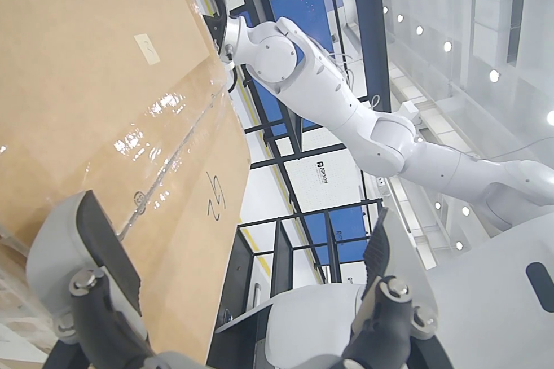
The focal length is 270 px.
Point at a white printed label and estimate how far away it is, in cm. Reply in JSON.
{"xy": [143, 40], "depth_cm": 18.0}
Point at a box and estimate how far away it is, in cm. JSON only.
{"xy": [47, 83], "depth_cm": 10.8}
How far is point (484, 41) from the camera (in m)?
3.659
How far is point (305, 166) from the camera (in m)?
3.577
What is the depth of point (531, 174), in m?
0.450
